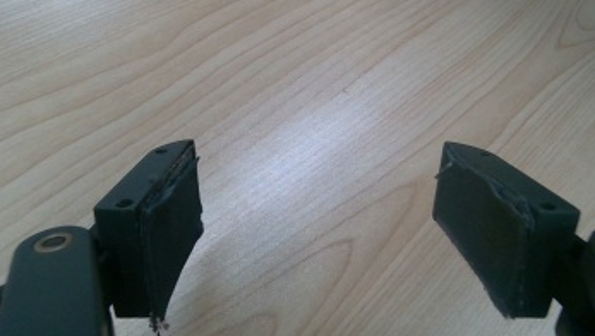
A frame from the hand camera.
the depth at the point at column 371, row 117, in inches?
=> 6.8 in
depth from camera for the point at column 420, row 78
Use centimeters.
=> 18.9 cm
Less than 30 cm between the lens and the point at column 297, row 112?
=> Yes
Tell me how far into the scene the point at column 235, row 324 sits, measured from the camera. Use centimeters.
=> 12.5 cm
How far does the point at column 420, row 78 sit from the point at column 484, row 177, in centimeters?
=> 11.6 cm
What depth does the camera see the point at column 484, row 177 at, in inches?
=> 3.4 in
